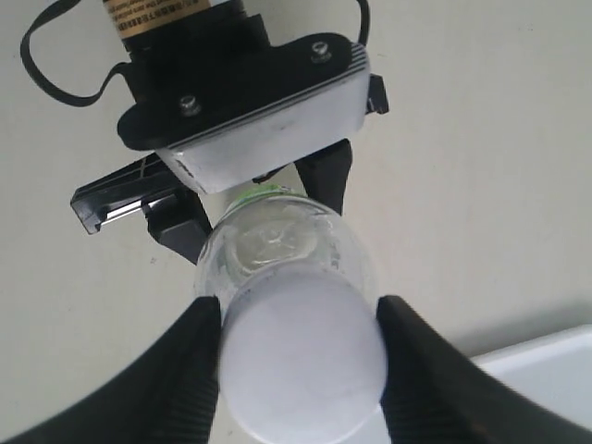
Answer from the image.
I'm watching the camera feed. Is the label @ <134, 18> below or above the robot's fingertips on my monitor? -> above
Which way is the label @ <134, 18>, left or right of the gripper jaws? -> left
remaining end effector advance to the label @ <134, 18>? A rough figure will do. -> approximately 9 cm
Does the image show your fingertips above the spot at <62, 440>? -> yes
